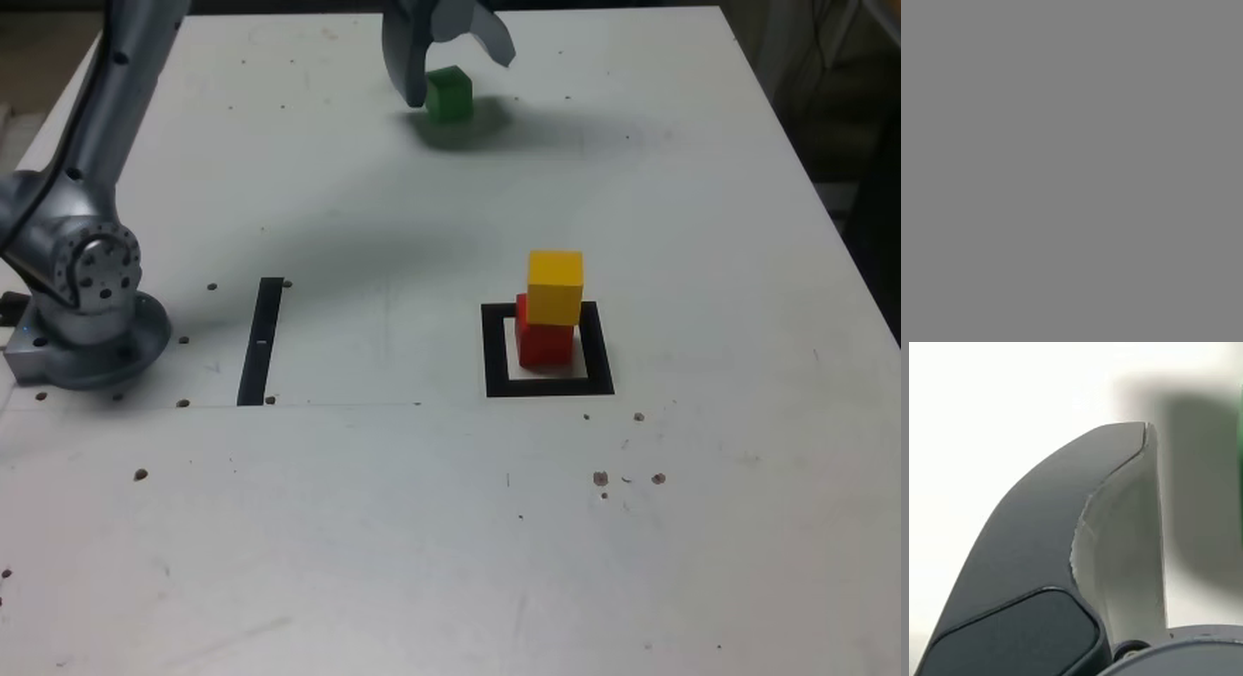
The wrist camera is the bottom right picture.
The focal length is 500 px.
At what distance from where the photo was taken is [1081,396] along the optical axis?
17.4 centimetres

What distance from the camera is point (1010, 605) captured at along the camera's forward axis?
76 mm

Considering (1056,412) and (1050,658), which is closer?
(1050,658)

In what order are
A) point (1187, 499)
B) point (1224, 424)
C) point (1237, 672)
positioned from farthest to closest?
point (1187, 499), point (1224, 424), point (1237, 672)

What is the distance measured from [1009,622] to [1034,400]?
12.2 centimetres

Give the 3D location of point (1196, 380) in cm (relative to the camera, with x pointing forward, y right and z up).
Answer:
(15.7, 3.9, 4.2)

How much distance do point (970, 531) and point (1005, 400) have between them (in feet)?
0.231

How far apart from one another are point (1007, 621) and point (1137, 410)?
0.113m

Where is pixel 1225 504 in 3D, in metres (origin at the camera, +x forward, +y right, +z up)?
(0.181, 0.056, 0.002)

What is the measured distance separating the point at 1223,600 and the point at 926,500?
135mm

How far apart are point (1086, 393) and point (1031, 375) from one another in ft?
0.067

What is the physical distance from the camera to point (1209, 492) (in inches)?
7.11

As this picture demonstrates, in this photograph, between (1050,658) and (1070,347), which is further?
(1070,347)

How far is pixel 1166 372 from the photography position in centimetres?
15.9

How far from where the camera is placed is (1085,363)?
0.167m

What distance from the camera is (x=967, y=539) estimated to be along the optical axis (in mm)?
235

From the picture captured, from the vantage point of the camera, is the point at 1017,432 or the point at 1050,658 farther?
the point at 1017,432

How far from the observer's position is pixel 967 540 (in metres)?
0.235

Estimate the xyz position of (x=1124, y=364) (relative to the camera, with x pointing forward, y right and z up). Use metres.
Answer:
(0.162, 0.016, 0.048)

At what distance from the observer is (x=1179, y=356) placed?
0.507 feet

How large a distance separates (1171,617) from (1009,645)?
16.5cm

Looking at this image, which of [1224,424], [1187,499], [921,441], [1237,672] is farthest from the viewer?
[921,441]

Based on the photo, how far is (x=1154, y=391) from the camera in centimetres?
16.4
